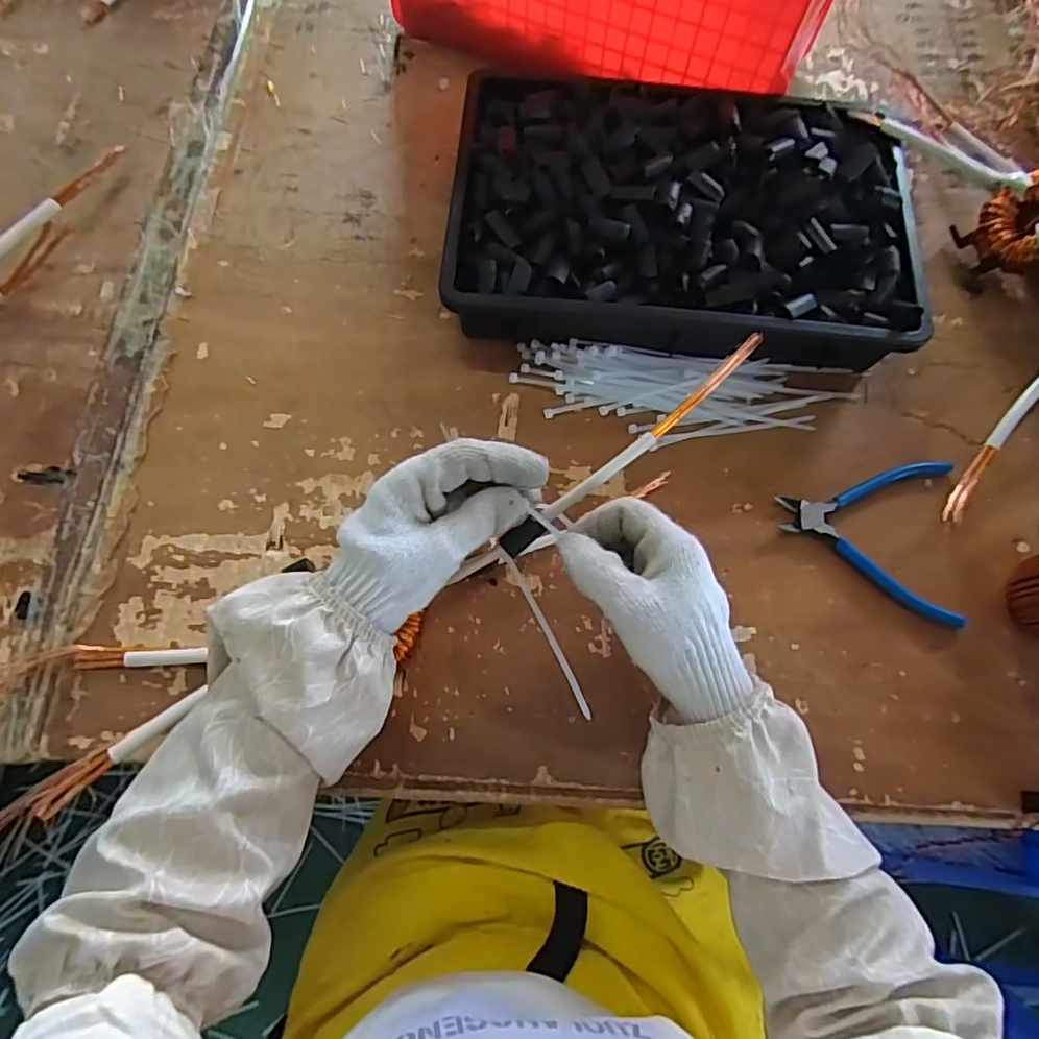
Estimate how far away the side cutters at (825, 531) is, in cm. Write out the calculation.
Endpoints: (776, 497), (966, 624)
True span ≈ 17.1 cm
Apparent span = √((966 - 776)² + (624 - 497)²) = 229 px
Focal length ≈ 620 px
Depth = focal length × true span / apparent span = 620 × 17.1 / 229 = 46.3 cm
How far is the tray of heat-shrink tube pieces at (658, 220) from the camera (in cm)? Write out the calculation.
Endpoints: (448, 204), (921, 245)
True span ≈ 39.3 cm
Apparent span = √((921 - 448)² + (245 - 204)²) = 475 px
Depth = focal length × true span / apparent span = 620 × 39.3 / 475 = 51.3 cm
